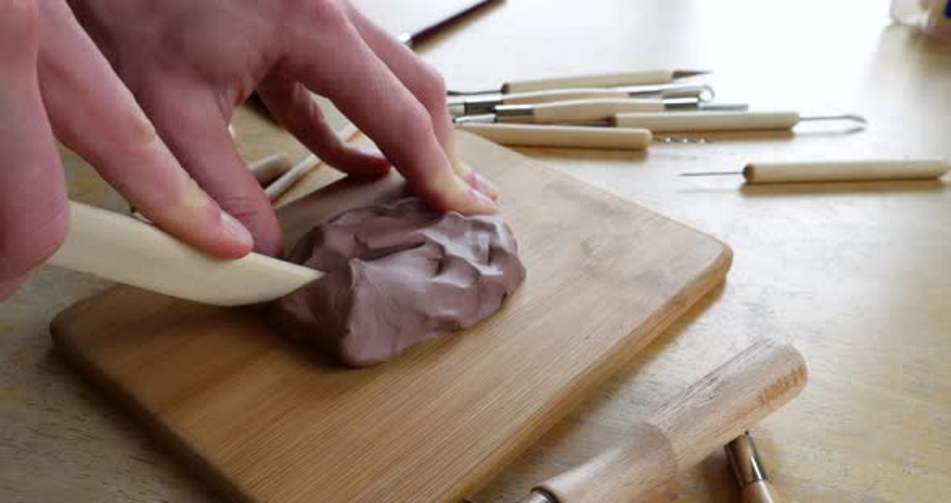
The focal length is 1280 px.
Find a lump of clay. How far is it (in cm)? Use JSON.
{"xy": [397, 279], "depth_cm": 44.7}
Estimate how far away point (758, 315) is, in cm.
48.6
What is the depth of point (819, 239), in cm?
53.3
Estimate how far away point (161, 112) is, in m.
0.436
